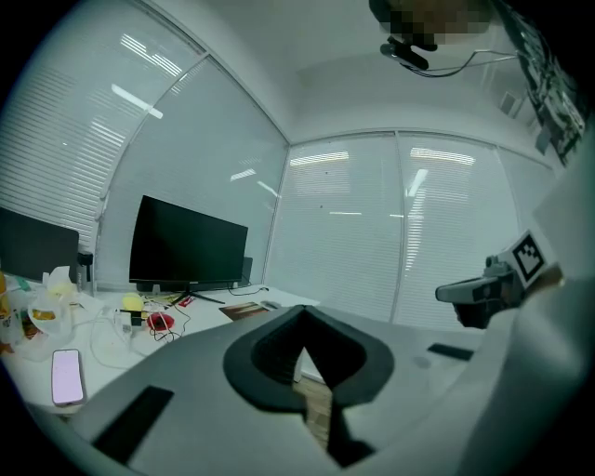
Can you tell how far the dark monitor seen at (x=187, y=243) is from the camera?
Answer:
57.9 centimeters.
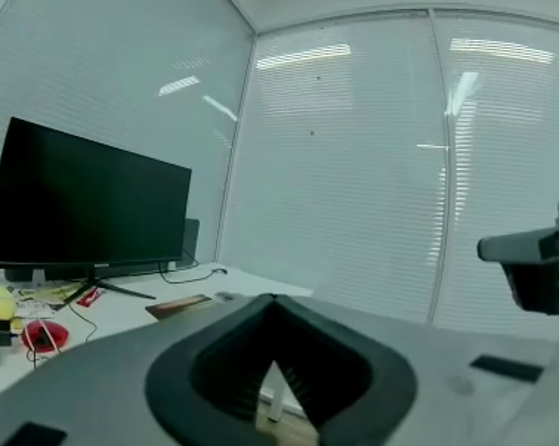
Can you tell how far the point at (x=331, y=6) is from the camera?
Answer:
107.1 centimeters.
